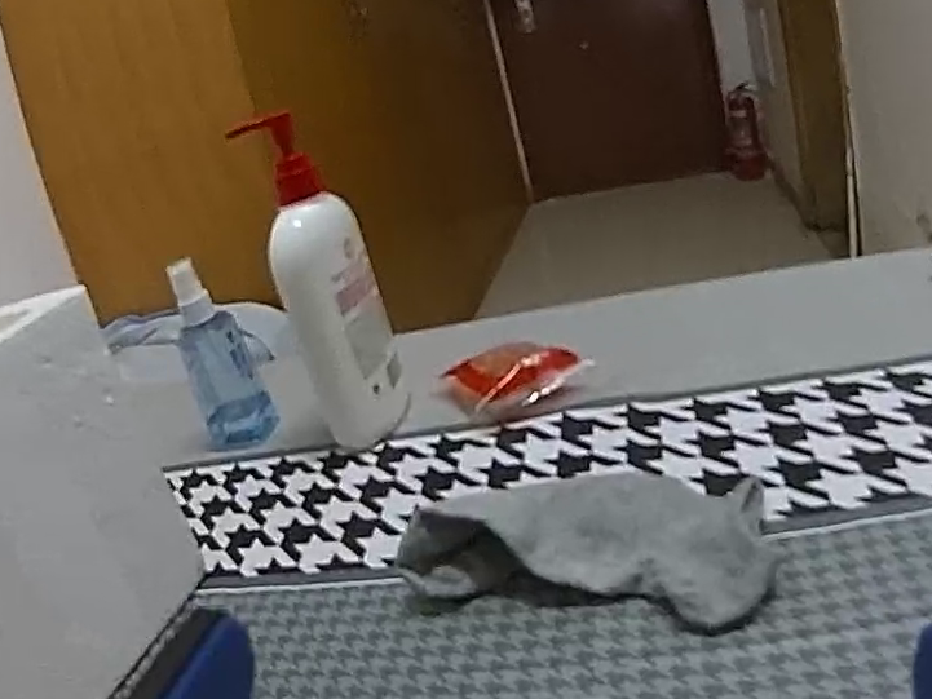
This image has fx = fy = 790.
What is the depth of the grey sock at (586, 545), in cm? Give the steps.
Real size ≈ 14.7 cm
Opposite edges: (403, 531), (775, 560)
Size in the image = √((775 − 403)² + (560 − 531)²) = 373 px
Depth = focal length × real size ÷ size in the image = 790 × 14.7 ÷ 373 = 31.1 cm
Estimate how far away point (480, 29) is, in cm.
340.8
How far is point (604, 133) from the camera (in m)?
3.81
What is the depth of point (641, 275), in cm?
278.6
